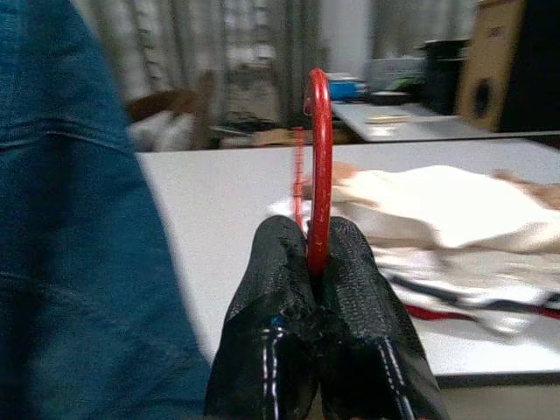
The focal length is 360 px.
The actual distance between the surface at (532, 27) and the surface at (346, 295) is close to 116 cm.
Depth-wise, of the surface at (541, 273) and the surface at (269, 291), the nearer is the surface at (269, 291).
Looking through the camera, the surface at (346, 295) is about 6 cm away.
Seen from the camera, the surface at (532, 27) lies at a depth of 90 cm.
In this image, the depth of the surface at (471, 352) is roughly 31 cm.
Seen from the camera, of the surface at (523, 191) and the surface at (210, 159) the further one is the surface at (210, 159).
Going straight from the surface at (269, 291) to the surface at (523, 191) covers 54 cm.
